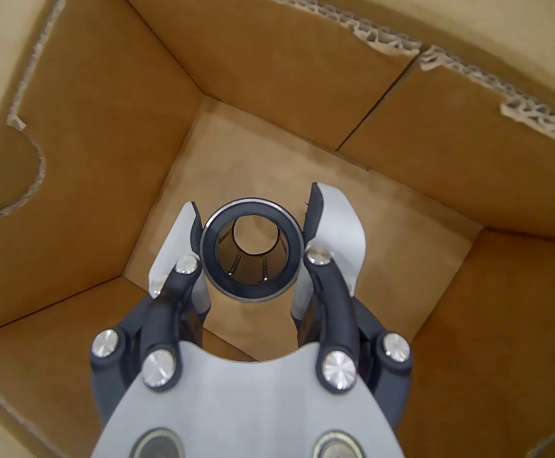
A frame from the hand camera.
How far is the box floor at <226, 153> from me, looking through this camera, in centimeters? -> about 22.4 centimeters
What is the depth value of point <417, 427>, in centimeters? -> about 18.2 centimeters
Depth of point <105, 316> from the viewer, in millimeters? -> about 198 millimeters
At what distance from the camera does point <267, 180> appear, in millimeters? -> about 224 millimeters
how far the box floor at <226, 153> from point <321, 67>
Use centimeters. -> about 14.3 centimeters
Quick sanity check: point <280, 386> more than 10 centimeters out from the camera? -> no
